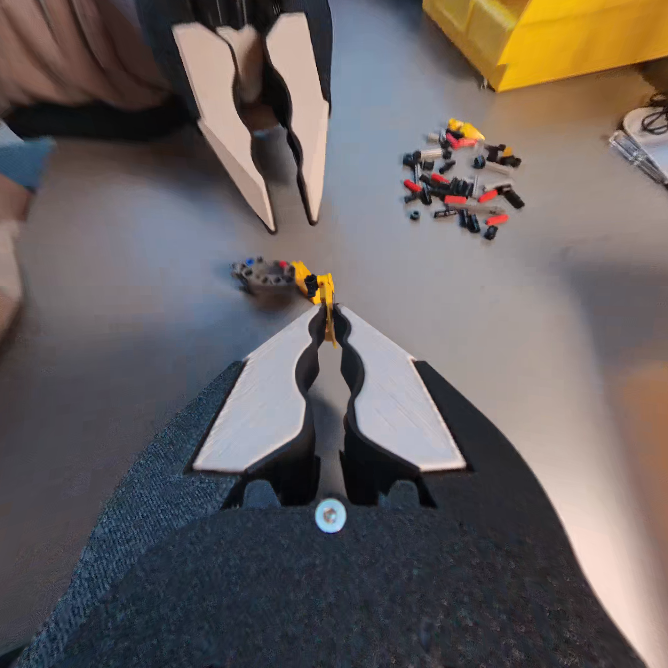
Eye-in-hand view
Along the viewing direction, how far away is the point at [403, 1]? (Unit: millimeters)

356

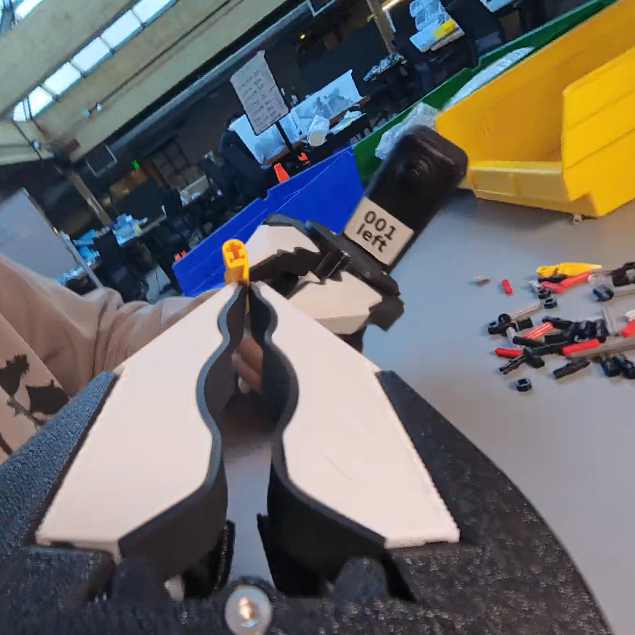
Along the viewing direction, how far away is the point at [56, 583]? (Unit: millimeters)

52

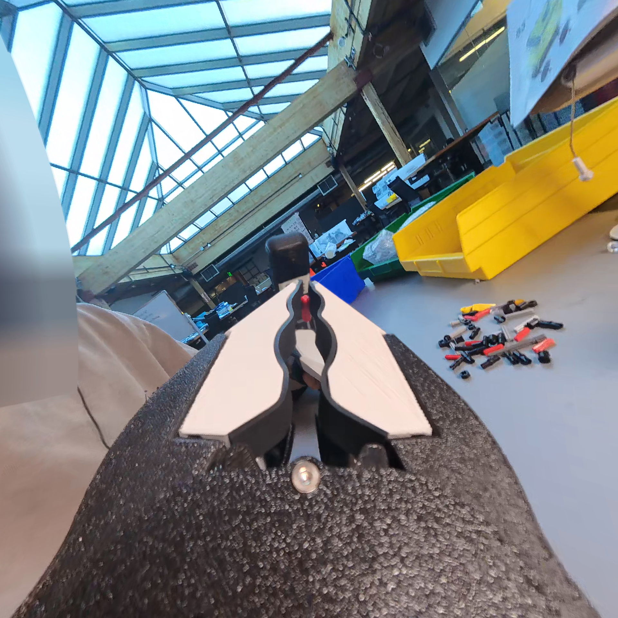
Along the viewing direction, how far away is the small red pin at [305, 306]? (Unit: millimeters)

134

